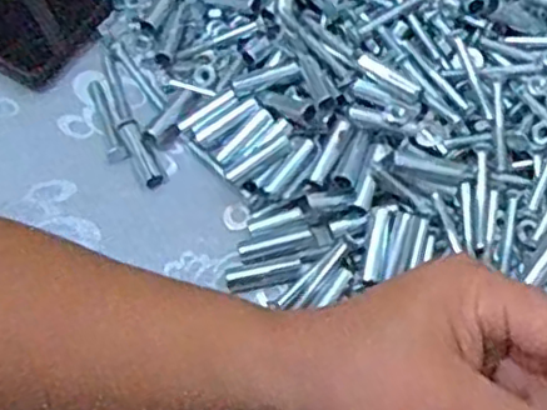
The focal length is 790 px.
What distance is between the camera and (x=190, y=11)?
476mm

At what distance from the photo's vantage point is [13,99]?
18.56 inches

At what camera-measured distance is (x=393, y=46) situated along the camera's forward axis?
0.44m

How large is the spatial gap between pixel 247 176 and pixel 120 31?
13.8 centimetres

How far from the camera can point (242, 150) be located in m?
0.43

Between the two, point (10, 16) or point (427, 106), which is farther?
point (10, 16)

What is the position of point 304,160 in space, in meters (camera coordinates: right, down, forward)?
(0.017, -0.024, 0.425)

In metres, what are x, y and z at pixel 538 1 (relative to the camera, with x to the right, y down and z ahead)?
(0.155, -0.118, 0.447)

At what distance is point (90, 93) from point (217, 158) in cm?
9.0

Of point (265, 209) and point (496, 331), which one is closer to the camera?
point (496, 331)

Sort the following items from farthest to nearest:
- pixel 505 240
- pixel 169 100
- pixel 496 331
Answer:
pixel 169 100
pixel 505 240
pixel 496 331

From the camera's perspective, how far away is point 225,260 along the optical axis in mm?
417

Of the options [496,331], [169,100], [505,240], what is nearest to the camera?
[496,331]

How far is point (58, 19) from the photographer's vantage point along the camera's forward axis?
0.49m

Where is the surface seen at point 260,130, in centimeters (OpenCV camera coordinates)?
(-0.7, -4.1, 43.6)

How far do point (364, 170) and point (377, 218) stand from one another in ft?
0.09

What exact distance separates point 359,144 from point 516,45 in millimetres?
110

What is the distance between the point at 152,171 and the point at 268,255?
0.09 meters

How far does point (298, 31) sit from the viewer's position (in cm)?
44.4

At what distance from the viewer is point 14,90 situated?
0.48 metres

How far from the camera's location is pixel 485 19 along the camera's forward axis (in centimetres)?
44.0

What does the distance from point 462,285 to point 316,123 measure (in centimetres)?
15.5
